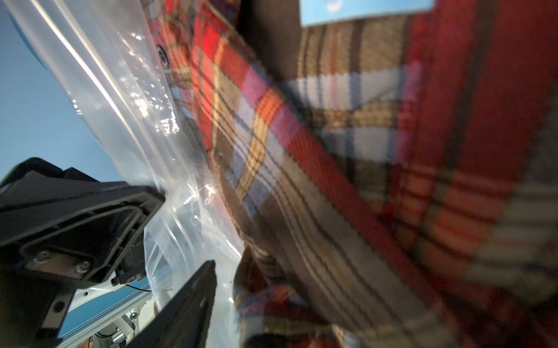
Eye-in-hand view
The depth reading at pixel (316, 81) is 0.053 meters.
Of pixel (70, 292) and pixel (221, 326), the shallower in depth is pixel (70, 292).
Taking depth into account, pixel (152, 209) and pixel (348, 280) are 0.142 meters apart.
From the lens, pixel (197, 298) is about 0.070 meters away.
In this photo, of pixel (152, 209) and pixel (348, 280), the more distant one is pixel (152, 209).
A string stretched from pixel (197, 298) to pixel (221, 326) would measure 0.149 meters.
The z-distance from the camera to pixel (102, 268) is 0.138 meters.
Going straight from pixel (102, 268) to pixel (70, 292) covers 0.020 meters.
